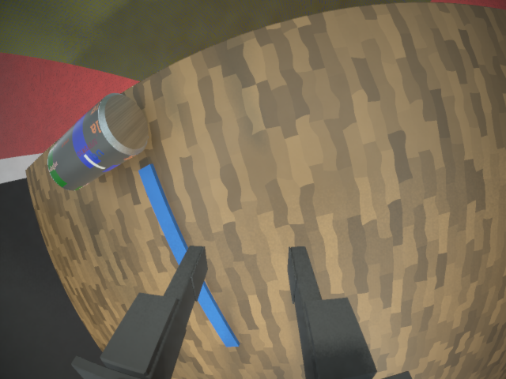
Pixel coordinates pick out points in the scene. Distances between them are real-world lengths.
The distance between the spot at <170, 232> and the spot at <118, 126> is 12.0 centimeters.
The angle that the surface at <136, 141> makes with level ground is 90°.
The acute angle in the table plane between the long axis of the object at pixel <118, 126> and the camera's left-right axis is 20°.
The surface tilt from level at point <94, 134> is 11°.
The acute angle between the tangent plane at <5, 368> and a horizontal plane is 90°.
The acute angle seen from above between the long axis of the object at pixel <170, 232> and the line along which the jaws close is 69°.
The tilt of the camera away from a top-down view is 18°.
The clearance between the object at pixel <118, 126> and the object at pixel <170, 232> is 1.8 centimeters.
